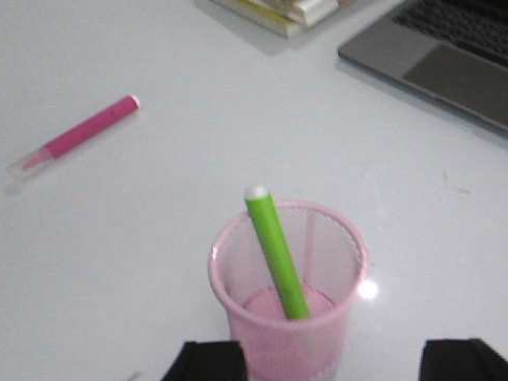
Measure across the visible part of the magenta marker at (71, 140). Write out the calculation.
Real size ~ 12.6 cm
Edges: (14, 175), (137, 100)
Size in the image = sqrt((137 - 14)**2 + (175 - 100)**2) = 144 px
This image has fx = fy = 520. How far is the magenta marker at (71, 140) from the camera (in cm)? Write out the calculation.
Depth = focal length * real size / size in the image = 520 * 12.6 / 144 = 45.5 cm
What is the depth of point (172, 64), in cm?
54.9
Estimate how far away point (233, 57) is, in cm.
56.0
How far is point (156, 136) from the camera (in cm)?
48.2
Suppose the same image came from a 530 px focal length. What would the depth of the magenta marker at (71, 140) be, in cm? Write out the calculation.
Depth = focal length * real size / size in the image = 530 * 12.6 / 144 = 46.4 cm
